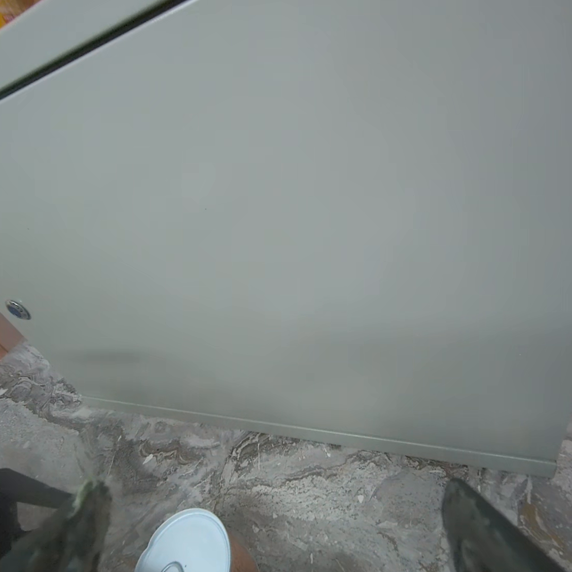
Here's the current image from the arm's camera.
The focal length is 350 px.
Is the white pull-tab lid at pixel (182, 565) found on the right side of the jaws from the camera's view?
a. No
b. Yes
a
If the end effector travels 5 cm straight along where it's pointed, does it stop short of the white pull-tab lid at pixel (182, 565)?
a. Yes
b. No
a
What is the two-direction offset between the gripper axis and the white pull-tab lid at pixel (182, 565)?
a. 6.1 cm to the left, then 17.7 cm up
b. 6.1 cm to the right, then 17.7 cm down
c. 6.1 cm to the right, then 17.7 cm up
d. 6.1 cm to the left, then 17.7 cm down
d
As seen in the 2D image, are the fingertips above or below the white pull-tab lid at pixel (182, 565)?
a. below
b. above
b
